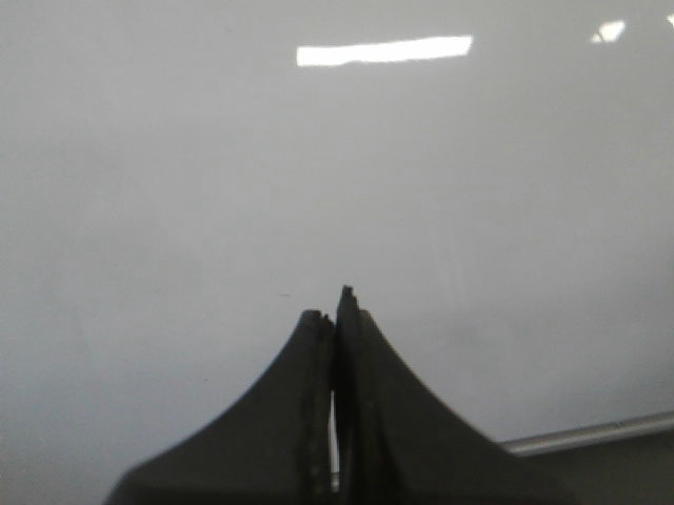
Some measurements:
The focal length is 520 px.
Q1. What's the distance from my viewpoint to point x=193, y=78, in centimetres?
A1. 32.6

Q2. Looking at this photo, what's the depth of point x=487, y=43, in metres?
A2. 0.346

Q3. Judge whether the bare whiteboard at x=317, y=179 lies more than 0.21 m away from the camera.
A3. yes

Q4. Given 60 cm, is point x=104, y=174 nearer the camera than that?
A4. yes

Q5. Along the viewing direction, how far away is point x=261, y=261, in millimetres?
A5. 359

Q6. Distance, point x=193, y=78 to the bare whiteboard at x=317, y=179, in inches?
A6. 4.0

